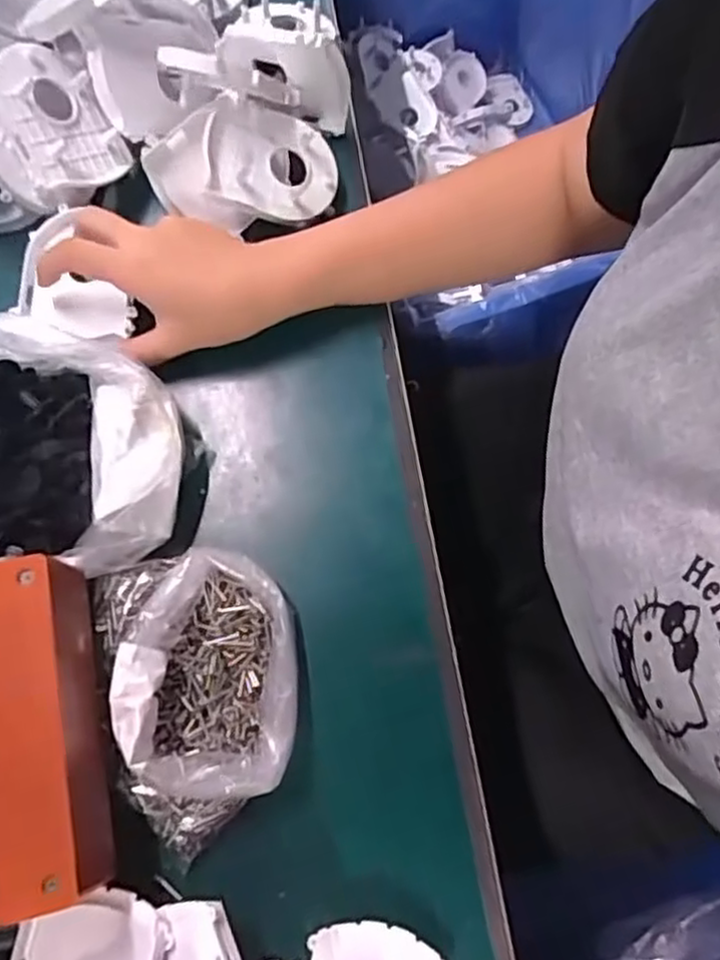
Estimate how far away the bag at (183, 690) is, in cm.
35.7
